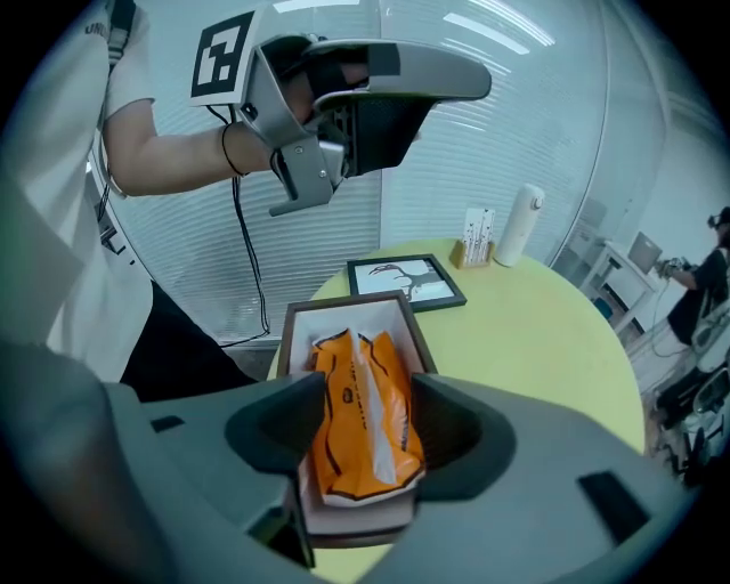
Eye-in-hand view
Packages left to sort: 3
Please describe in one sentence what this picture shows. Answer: A gripper's jaws are positioned around an orange package in an open box by a yellow-green round table, while a person nearby wears or holds another gripper device in an office-like room.
Checking: how far is the point at x=371, y=254 from the point at x=346, y=289? Use cm. Use a full sentence. Answer: The segment joining the point at x=371, y=254 and the point at x=346, y=289 has a length of 12.1 centimetres.
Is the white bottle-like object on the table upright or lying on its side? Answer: It is standing upright.
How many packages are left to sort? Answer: There are 3 packages left to sort.
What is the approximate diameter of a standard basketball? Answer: About 24 centimetres
please estimate depth for the open dark-framed box at x=342, y=306
Use cm. Use a full sentence. Answer: Seen from the camera, the open dark-framed box at x=342, y=306 lies at a depth of 16.8 centimetres.
I want the one farther from the camera, the point at x=380, y=265 or the point at x=431, y=204. Use a full sentence. Answer: Of the pair the point at x=380, y=265 and the point at x=431, y=204, the one farther out is the point at x=431, y=204.
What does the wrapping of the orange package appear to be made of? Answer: It appears to be made of thin, flexible plastic.
How far apart are the point at x=316, y=192 and the open dark-framed box at x=342, y=306 in real space, point to point? Use cm. Use a full sentence. Answer: The direct distance between the point at x=316, y=192 and the open dark-framed box at x=342, y=306 works out to 10.4 centimetres.
